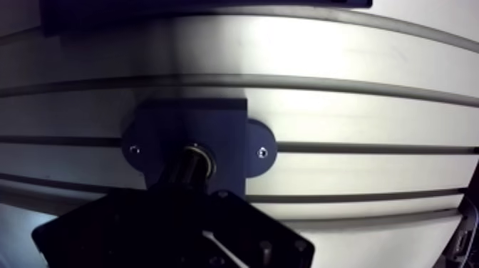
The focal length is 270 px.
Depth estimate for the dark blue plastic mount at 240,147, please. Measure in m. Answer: 0.178 m
